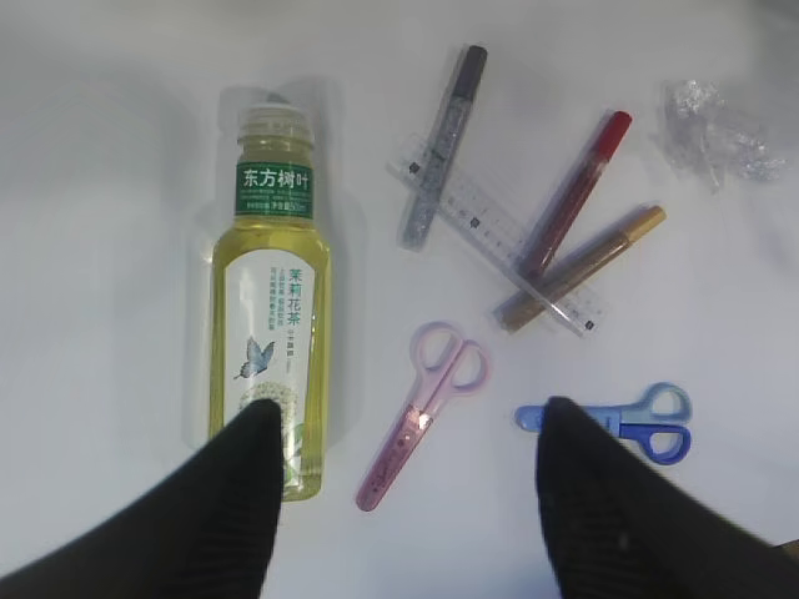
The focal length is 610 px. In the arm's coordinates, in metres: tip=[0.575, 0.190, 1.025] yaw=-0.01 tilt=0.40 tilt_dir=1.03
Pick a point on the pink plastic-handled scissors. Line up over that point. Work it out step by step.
Pink plastic-handled scissors: pixel (437, 386)
Where the gripper would land: (325, 336)
Gap right in the picture ≈ 0.074 m
Gap up in the picture ≈ -0.038 m
Picture right, in the arm's axes = (cos(yaw), sin(yaw)) = (cos(-0.01), sin(-0.01)) = (1.000, -0.010)
Picture up, in the arm's axes = (-sin(yaw), cos(yaw)) = (0.010, 1.000)
Move = gap right × picture right + gap up × picture up = 0.074 × (1.000, -0.010) + (-0.038) × (0.010, 1.000) = (0.074, -0.039) m
Goal = tip + move = (0.575, 0.190) + (0.074, -0.039) = (0.649, 0.151) m
Length of the move = √(0.074² + (-0.039)²) = 0.084 m
Lined up to begin with (within 0.02 m)? 0.084 ≥ 0.02, so no
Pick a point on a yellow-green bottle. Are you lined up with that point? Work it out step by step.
Yellow-green bottle: pixel (270, 342)
Where the gripper would land: (325, 336)
Gap right in the picture ≈ -0.028 m
Gap up in the picture ≈ -0.001 m
Picture right, in the arm's axes = (cos(yaw), sin(yaw)) = (cos(-0.01), sin(-0.01)) = (1.000, -0.010)
Picture up, in the arm's axes = (-sin(yaw), cos(yaw)) = (0.010, 1.000)
Move = gap right × picture right + gap up × picture up = -0.028 × (1.000, -0.010) + (-0.001) × (0.010, 1.000) = (-0.028, -0.001) m
Goal = tip + move = (0.575, 0.190) + (-0.028, -0.001) = (0.547, 0.189) m
Length of the move = √((-0.028)² + (-0.001)²) = 0.028 m
Lined up (within 0.02 m)? 0.028 ≥ 0.02, so no
